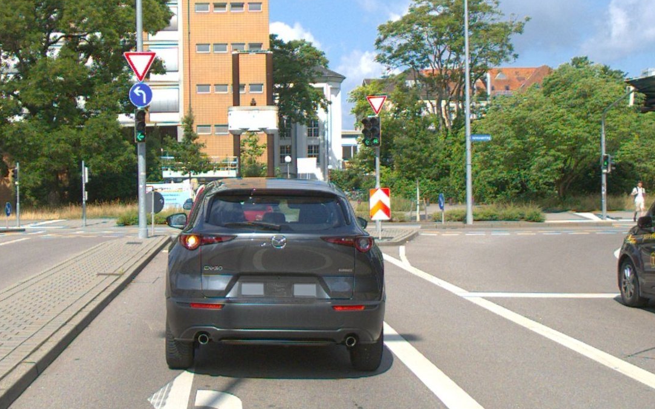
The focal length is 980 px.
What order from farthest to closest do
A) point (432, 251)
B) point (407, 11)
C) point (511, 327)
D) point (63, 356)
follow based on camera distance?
point (407, 11), point (432, 251), point (511, 327), point (63, 356)

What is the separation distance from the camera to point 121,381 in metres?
7.44

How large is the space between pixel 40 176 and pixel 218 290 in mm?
56937

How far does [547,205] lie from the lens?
6019 centimetres

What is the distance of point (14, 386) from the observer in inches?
259

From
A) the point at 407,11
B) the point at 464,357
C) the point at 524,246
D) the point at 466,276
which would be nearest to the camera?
the point at 464,357

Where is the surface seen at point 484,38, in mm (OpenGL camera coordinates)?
(12132, 12301, -76884)

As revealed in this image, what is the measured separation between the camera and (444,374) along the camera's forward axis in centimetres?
806

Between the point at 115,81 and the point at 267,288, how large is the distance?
59985 mm

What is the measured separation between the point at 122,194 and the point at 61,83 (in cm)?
896

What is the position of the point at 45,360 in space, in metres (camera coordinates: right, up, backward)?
(-2.26, -1.19, -7.69)

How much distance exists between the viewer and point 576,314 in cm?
1203

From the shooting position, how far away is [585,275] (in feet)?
56.9

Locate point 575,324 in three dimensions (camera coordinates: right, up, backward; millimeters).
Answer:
(2739, -1261, -11162)

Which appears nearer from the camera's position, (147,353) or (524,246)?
(147,353)

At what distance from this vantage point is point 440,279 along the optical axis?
16.2 m

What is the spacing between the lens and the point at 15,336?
8674 millimetres

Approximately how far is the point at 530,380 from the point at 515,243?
17475 mm

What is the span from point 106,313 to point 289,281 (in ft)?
14.1

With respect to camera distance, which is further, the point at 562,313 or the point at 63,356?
the point at 562,313

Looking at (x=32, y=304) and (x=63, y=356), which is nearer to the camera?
(x=63, y=356)

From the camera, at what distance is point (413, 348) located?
9.26 metres

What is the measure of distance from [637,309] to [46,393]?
8.11 metres
